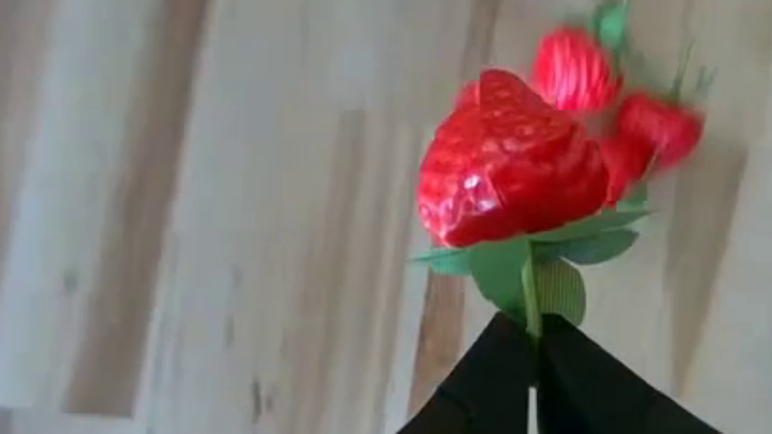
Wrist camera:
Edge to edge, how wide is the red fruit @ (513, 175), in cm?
2.5
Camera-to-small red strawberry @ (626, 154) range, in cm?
21.7
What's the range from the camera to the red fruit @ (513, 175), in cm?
9.4
